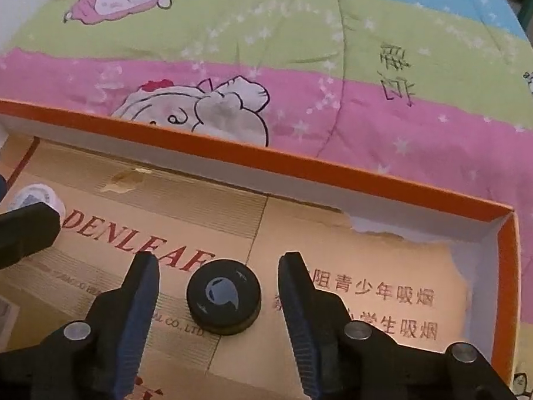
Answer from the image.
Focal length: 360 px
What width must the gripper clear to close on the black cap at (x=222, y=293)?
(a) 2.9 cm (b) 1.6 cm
a
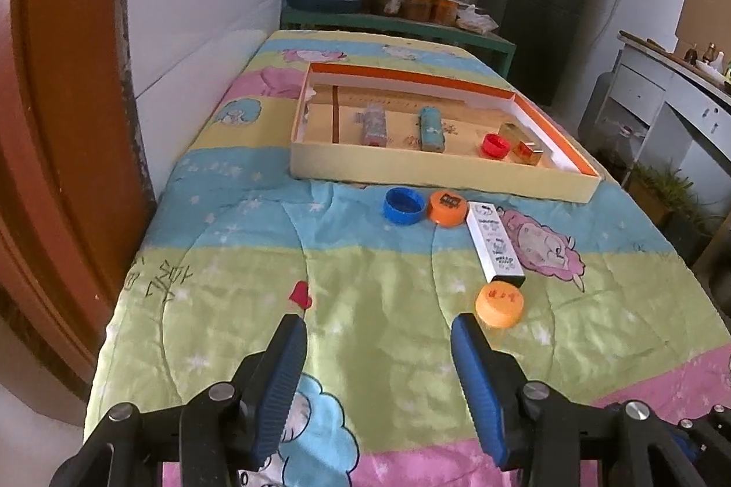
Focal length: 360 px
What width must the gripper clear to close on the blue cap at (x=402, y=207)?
3.2 cm
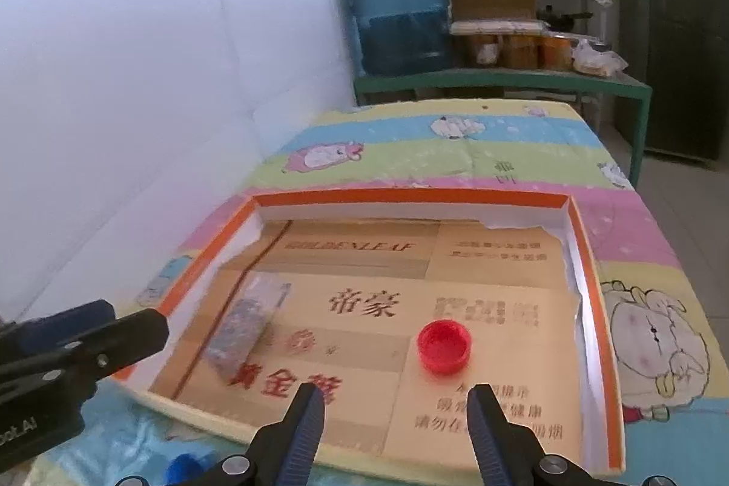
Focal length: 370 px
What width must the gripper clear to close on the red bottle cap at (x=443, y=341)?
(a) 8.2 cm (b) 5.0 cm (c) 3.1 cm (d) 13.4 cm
c
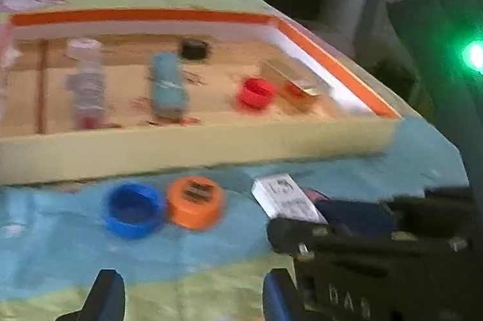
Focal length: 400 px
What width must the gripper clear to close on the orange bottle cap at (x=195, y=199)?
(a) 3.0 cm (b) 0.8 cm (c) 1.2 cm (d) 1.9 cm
a
